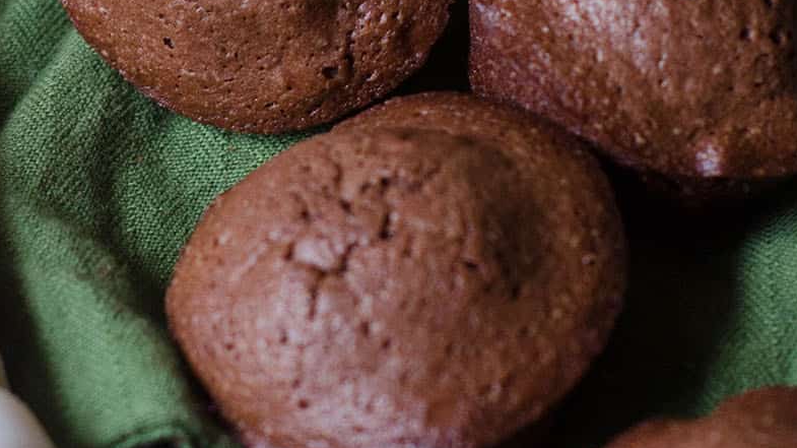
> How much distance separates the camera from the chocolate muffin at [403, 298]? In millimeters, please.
about 254 millimetres
